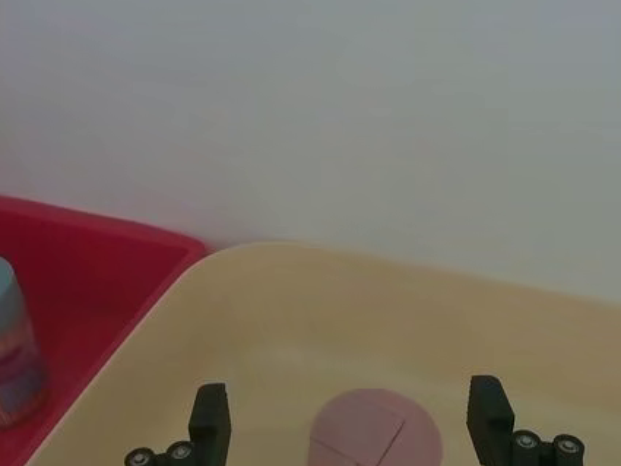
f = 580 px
The real-world distance between point 31,209 and point 354,176 is approximately 7.9 inches.
Point 27,88 is at a depth of 12.7 inches.
Along the camera's viewing axis, point 354,176 is 11.1 inches out.
The direct distance between point 202,35 and point 560,38 works out to 6.0 inches.
